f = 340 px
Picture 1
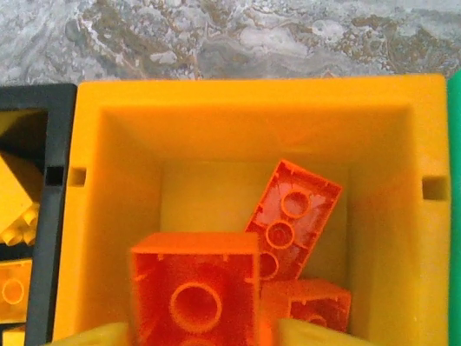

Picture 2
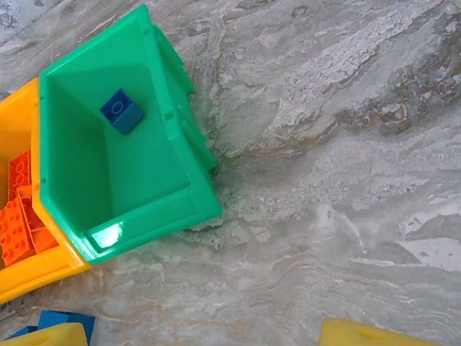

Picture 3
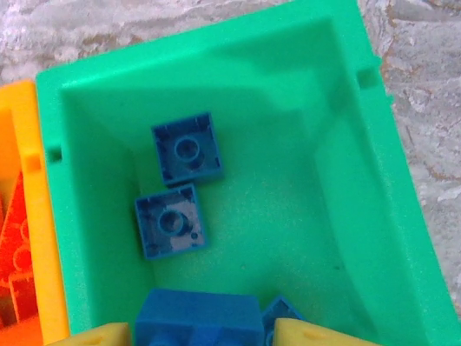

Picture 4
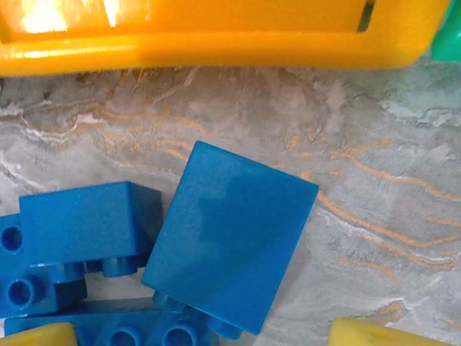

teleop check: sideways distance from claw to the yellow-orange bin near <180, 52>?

Left: 0.2 inches.

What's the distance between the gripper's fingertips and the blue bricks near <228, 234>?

1.3 inches.

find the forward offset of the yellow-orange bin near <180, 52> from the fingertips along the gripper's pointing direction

1.0 inches.

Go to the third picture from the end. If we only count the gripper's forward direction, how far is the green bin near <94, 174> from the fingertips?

9.0 inches.

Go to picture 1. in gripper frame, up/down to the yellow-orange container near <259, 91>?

Up: 2.3 inches.

